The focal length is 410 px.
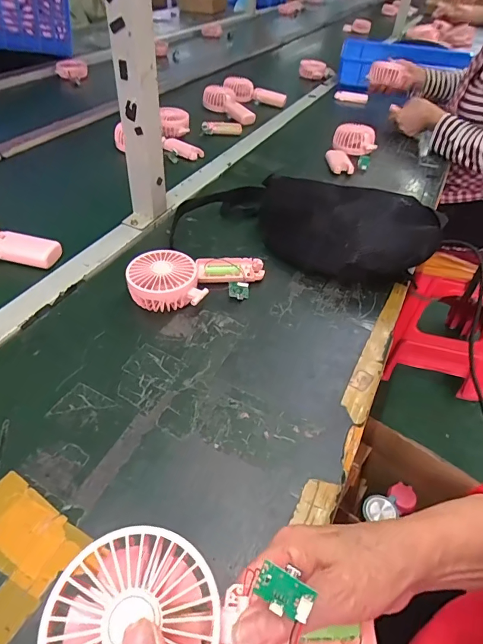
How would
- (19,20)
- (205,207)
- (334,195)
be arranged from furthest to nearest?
(19,20), (205,207), (334,195)

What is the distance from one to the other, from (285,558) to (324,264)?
0.404 metres

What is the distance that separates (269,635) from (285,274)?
44.0 cm

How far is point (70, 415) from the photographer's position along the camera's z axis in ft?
1.354

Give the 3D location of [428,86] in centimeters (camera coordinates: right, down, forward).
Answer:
(48.1, -60.7, 106.6)

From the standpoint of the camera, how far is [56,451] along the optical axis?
0.384m

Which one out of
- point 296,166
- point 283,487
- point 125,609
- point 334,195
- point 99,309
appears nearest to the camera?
point 125,609

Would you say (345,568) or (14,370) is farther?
(14,370)

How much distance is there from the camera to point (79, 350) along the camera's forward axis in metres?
0.471

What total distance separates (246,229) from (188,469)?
1.359 feet

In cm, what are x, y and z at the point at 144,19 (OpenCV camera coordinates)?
(-11.4, -35.4, 48.6)

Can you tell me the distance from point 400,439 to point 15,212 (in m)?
0.889

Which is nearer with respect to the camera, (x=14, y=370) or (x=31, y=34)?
(x=14, y=370)

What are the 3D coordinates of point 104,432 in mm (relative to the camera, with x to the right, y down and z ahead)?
(-133, 106, 401)

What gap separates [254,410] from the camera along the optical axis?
426 millimetres

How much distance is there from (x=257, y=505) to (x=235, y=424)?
8.3 cm

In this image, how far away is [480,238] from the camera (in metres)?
1.131

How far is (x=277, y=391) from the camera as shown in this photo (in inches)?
17.54

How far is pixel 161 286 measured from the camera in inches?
19.86

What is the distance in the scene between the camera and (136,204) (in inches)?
25.51

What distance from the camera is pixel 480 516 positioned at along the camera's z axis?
0.273 metres

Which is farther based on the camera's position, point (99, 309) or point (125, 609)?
point (99, 309)

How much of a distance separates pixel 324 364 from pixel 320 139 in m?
0.701
